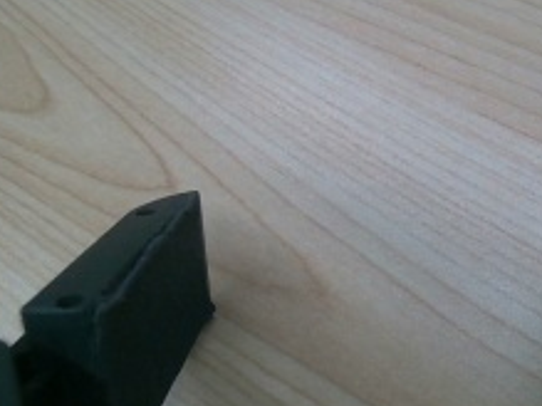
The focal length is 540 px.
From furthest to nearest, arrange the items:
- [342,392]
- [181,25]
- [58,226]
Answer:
[181,25], [58,226], [342,392]

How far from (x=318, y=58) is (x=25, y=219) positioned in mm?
74

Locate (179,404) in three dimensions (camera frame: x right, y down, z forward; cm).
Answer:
(-1.5, 3.5, 10.0)

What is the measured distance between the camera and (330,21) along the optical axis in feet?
0.448

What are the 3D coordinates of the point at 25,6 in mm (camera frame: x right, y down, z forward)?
(-64, -52, 153)

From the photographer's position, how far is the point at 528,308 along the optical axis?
0.096m

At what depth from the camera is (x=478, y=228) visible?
105mm

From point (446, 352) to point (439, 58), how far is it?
71 mm

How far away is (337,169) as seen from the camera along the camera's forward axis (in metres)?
0.116

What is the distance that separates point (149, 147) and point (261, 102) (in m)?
0.027

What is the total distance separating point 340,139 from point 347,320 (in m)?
0.041

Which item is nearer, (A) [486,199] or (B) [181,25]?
(A) [486,199]

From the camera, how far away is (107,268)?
0.070 metres

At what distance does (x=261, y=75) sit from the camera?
13.1cm

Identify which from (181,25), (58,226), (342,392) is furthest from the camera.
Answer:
(181,25)

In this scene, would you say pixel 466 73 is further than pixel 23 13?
No

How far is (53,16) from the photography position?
15.0 centimetres

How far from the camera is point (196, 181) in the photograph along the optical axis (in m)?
0.120

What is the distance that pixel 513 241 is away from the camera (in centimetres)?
10.3

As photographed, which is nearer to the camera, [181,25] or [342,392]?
[342,392]

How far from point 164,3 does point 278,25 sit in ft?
0.105

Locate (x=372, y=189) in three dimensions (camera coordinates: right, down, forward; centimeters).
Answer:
(2.2, -0.3, 11.3)
